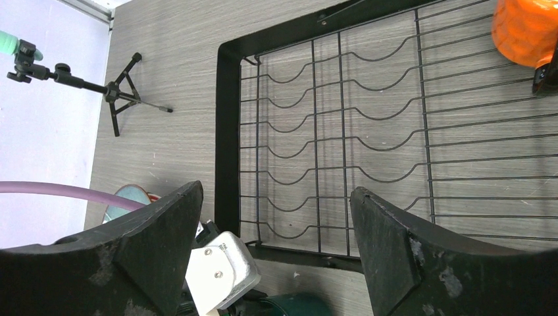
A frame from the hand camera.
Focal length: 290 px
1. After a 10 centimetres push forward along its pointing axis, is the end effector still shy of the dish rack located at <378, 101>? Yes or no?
yes
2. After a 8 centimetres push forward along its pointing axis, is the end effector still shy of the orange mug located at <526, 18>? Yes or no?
yes
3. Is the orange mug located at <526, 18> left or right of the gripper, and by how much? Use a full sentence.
The off-center distance of the orange mug located at <526, 18> from the gripper centerline is 18.2 centimetres to the right.
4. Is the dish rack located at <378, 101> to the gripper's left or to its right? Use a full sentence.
In the photo, the dish rack located at <378, 101> is found to the right of the gripper.
